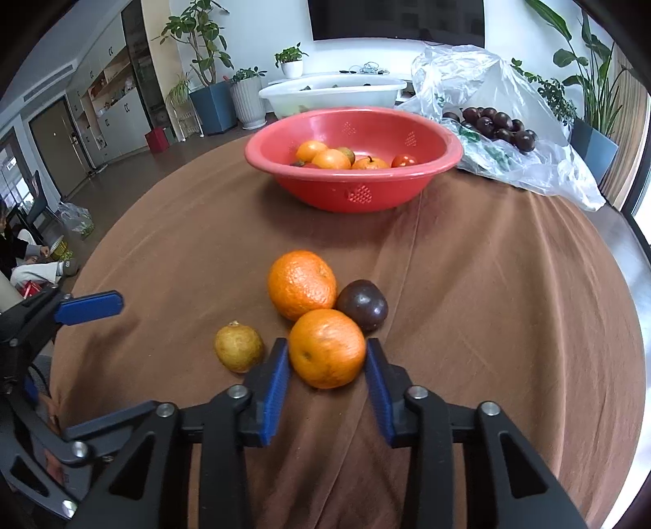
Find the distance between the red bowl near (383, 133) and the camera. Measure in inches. 9.9 in
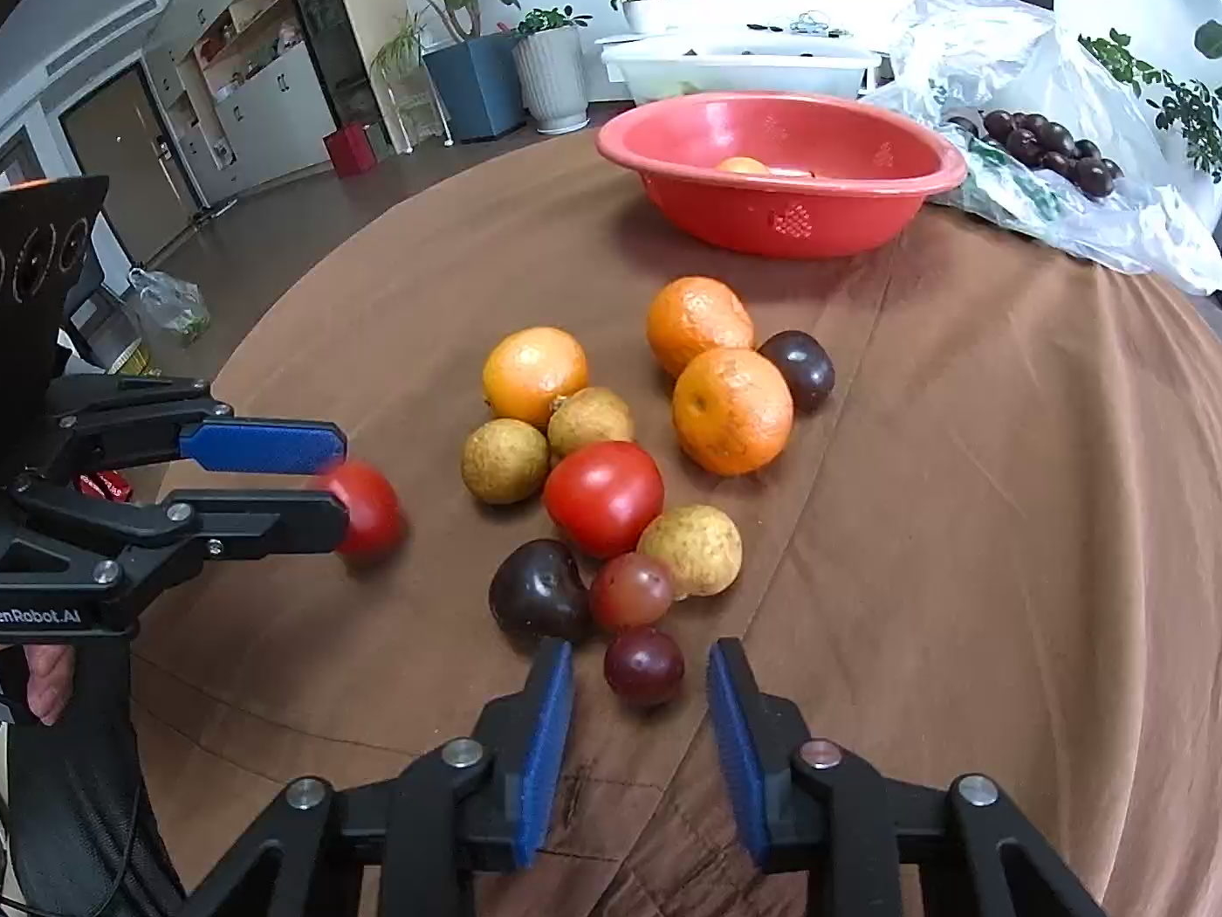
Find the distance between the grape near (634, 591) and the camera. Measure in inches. 4.7 in
